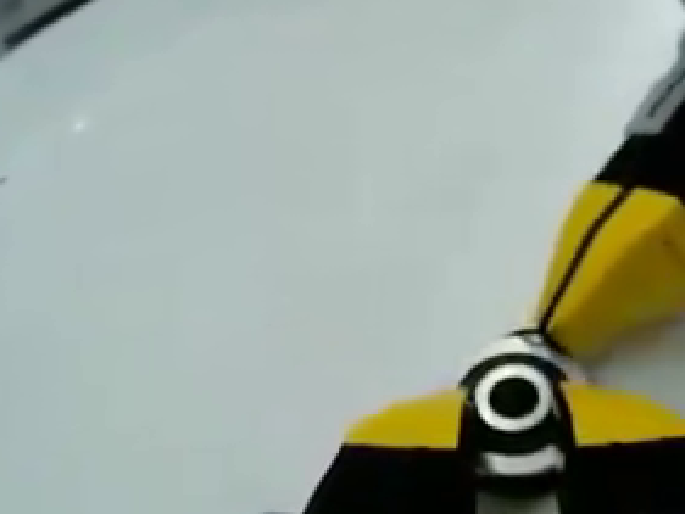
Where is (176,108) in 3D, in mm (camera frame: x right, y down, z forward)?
(-126, -100, 359)

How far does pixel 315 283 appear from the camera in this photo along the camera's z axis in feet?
0.665

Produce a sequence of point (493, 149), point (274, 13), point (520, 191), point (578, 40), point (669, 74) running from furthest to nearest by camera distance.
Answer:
point (274, 13) → point (578, 40) → point (493, 149) → point (520, 191) → point (669, 74)

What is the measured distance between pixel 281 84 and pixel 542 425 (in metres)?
0.285

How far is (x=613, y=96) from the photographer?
23.2cm

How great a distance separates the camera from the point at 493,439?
119 mm

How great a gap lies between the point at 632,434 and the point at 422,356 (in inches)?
3.48

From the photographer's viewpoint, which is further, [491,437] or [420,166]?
[420,166]

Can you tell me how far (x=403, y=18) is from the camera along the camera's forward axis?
0.373 meters

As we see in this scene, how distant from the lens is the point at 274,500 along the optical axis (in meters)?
0.146

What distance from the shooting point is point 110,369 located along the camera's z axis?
0.200 meters

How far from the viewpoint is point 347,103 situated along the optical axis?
0.967ft

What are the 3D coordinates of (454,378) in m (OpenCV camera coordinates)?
(0.033, 0.038, 0.157)

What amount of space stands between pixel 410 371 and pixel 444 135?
13.1 centimetres

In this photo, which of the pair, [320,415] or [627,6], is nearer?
[320,415]

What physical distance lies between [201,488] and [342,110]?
21.4 cm

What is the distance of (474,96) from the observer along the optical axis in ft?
0.874

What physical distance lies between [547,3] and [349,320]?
0.298 m

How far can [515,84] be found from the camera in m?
0.264

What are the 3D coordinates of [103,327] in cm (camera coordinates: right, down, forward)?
(-11.0, 3.5, 21.8)

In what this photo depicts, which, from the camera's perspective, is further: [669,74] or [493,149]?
[493,149]

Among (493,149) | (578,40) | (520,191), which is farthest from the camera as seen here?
(578,40)

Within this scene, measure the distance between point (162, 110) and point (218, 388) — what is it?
0.829 feet
